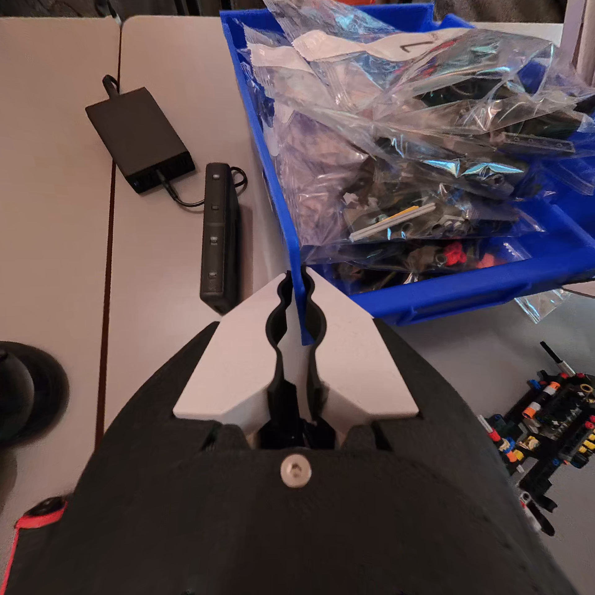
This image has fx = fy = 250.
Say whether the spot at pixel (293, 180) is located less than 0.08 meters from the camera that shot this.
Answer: No
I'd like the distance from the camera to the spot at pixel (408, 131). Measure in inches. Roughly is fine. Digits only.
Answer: 5
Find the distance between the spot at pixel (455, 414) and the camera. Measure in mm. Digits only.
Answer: 63
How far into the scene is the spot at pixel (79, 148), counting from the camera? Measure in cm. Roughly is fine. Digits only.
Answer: 28
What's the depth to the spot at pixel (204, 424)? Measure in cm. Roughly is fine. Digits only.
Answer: 6
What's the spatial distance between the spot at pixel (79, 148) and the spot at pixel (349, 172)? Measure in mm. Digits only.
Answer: 330
